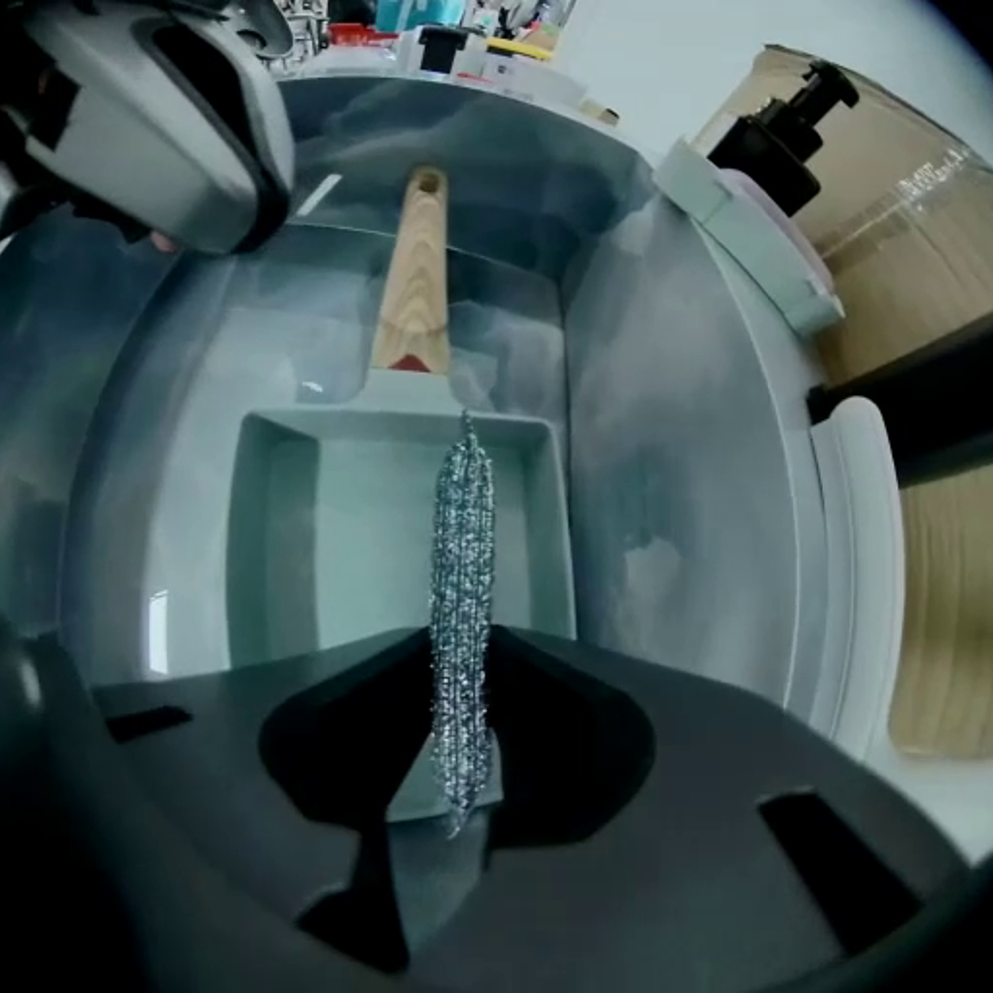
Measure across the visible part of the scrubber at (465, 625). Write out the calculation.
Physical size ≈ 2.1 cm
Endpoints: (429, 625), (489, 626)
Apparent size = √((489 − 429)² + (626 − 625)²) = 60 px
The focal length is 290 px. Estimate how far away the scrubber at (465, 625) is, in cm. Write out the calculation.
Distance = focal length × physical size ÷ apparent size = 290 × 2.1 ÷ 60 = 10.2 cm
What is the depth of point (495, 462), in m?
0.178
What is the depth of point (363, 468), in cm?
15.5
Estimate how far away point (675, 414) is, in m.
0.107
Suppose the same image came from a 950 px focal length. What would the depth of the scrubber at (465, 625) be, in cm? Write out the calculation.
Distance = focal length × physical size ÷ apparent size = 950 × 2.1 ÷ 60 = 33.2 cm
